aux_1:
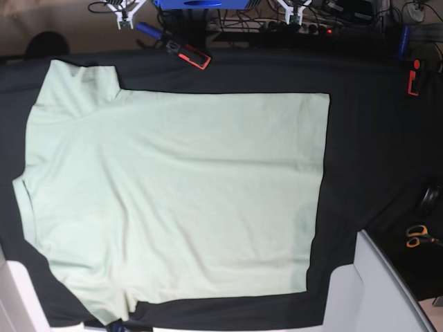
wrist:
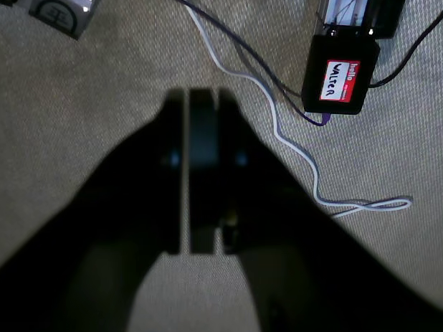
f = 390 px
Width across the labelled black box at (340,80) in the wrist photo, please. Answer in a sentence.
Edge to edge, the labelled black box at (340,80) in the wrist photo spans 102 mm.
